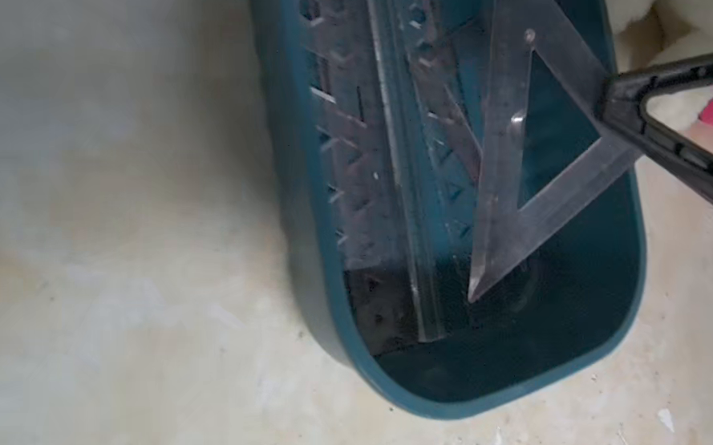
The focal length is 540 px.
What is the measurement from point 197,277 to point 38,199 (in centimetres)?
5.7

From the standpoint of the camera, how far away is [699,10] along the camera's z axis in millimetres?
305

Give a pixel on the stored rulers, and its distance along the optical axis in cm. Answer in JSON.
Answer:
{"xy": [357, 72], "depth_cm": 25.7}

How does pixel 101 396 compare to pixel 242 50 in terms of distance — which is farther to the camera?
pixel 242 50

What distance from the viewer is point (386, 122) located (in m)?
0.260

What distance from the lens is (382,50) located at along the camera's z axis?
10.40 inches

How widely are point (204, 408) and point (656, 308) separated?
0.293m

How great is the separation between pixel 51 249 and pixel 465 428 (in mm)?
191

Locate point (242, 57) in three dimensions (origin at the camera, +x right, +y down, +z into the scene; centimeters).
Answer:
(-4.6, -6.5, 23.7)

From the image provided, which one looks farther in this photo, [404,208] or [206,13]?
[404,208]

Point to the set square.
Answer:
(500, 115)

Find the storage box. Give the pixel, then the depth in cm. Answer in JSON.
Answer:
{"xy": [522, 384], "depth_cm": 19.8}

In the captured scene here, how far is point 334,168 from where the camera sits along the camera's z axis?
245 millimetres

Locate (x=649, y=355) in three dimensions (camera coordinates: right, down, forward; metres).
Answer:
(0.197, 0.084, 0.334)

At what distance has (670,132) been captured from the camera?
16.1 centimetres

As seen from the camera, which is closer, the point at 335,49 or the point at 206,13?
the point at 206,13

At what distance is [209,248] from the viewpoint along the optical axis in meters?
0.221

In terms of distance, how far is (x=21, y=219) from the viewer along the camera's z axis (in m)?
0.197

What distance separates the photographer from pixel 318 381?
0.234m

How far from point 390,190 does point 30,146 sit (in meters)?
0.138
